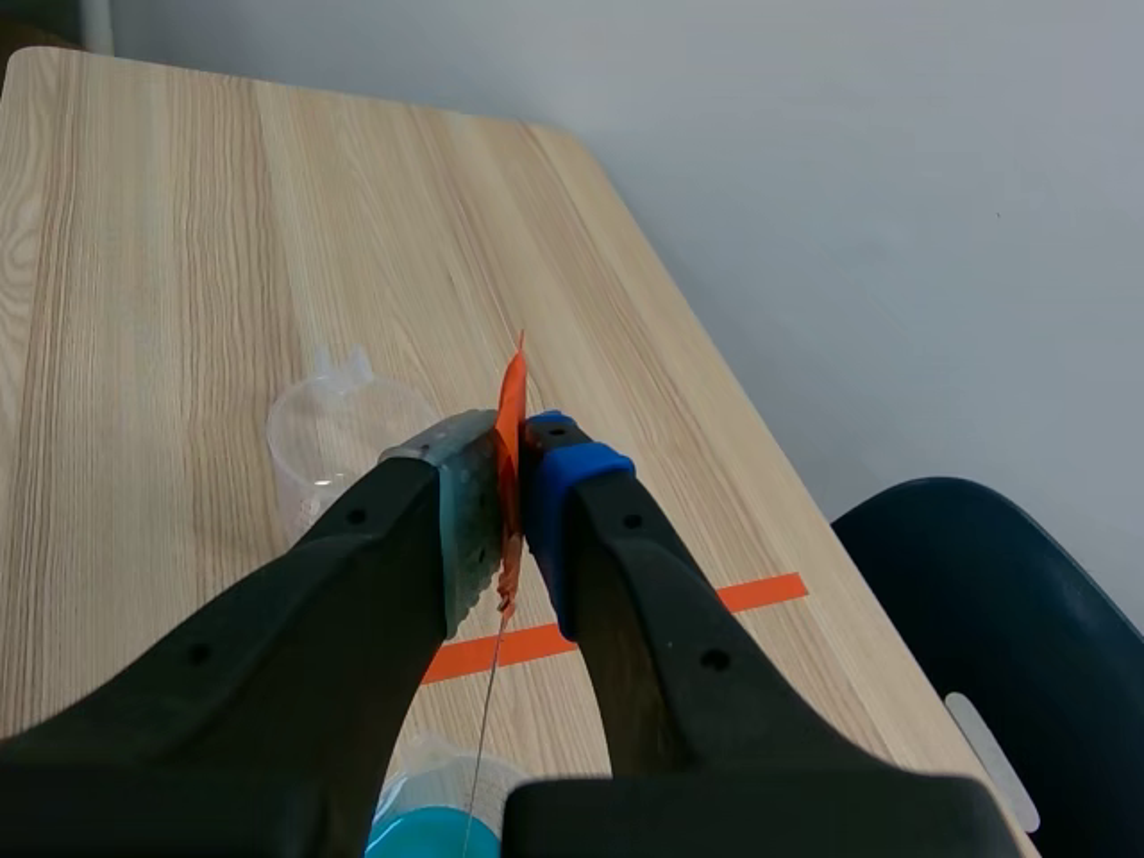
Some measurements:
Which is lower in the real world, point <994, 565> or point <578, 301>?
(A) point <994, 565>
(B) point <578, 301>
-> B
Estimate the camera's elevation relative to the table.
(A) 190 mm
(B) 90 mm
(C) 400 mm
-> C
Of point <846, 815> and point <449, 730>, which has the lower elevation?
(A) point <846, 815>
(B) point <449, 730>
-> B
